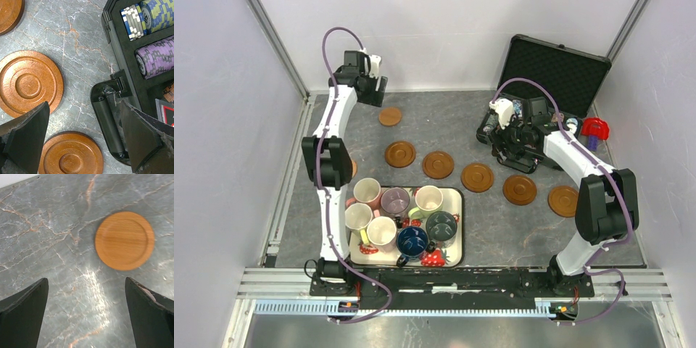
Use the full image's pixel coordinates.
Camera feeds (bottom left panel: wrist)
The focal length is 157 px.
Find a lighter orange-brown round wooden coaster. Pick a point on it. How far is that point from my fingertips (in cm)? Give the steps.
Where the fingertips would meet: at (86, 281), depth ≈ 14.9 cm
Lighter orange-brown round wooden coaster: at (124, 240), depth ≈ 24.3 cm
Ahead = object depth - fingertip depth = 24.3 - 14.9 = 9.4 cm
Right of the fingertips ≈ 5.8 cm
Down from the fingertips ≈ -5.1 cm
Straight-line distance = sqrt(ahead^2 + right^2 + down^2) = sqrt(9.4^2 + 5.8^2 + (-5.1)^2) = 12.2 cm
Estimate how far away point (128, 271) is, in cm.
25.3
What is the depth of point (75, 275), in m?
0.27
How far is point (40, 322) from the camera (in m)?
0.12
